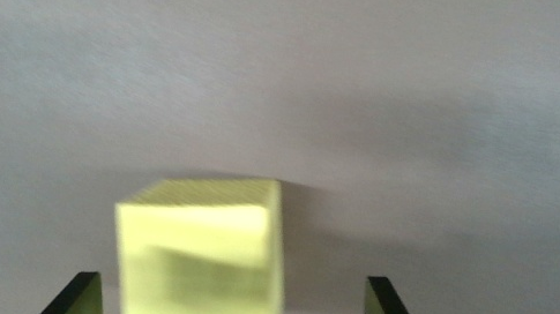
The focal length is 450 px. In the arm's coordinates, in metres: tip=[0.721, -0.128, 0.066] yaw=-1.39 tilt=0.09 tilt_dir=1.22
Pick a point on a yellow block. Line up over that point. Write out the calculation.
Yellow block: pixel (202, 276)
Spot straight below the gripper: (236, 290)
Offset right in the image ~ -0.013 m
Offset up in the image ~ 0.005 m
Image right, in the arm's axes = (cos(yaw), sin(yaw)) = (cos(-1.39), sin(-1.39)) = (0.180, -0.984)
Image up, in the arm's axes = (-sin(yaw), cos(yaw)) = (0.984, 0.180)
Move = offset right * image right + offset up * image up = -0.013 * (0.180, -0.984) + 0.005 * (0.984, 0.180) = (0.003, 0.014) m
Goal = tip + move = (0.721, -0.128) + (0.003, 0.014) = (0.724, -0.114) m
Length of the move = sqrt(0.003**2 + 0.014**2) = 0.014 m
Lined up before moving (within 0.02 m)? 0.014 < 0.02, so yes
